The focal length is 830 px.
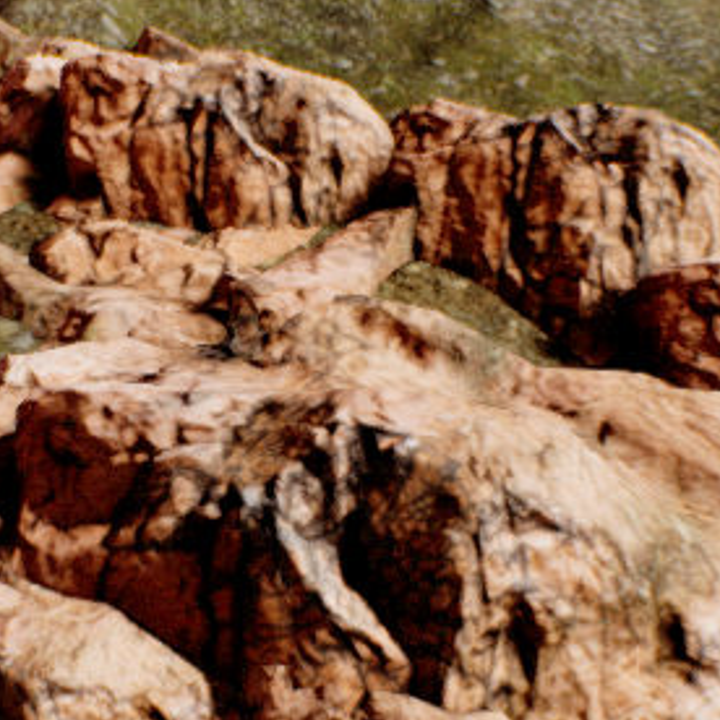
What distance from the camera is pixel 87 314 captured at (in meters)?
32.2

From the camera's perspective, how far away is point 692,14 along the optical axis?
74.5 m

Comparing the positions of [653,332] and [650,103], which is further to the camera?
[650,103]

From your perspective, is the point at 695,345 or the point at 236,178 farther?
the point at 236,178

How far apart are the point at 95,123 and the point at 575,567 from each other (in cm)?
3305

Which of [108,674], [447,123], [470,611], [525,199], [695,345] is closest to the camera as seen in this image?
[108,674]

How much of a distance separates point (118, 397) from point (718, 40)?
6466 centimetres

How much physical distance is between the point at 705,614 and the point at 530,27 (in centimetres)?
5381

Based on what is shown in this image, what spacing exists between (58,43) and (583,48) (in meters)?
37.9

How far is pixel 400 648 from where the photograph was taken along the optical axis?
18.9 metres

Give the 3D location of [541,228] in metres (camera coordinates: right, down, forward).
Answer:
(7.84, -5.84, 39.82)

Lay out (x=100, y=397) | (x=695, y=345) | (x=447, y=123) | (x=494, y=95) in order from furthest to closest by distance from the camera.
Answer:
(x=494, y=95), (x=447, y=123), (x=695, y=345), (x=100, y=397)

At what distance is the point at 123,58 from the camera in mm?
42407

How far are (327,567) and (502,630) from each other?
14.0 feet

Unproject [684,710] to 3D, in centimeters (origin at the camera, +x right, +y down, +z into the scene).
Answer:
(793, 882, 2169)

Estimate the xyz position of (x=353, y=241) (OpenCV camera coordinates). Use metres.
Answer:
(-0.59, -5.47, 39.89)

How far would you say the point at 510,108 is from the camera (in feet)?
188

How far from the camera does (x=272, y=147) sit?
42.4 meters

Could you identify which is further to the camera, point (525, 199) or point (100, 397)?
point (525, 199)

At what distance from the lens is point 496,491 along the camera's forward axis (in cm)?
2033

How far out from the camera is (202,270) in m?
37.1

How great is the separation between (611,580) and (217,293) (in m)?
19.4

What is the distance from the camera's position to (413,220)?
41.9 meters
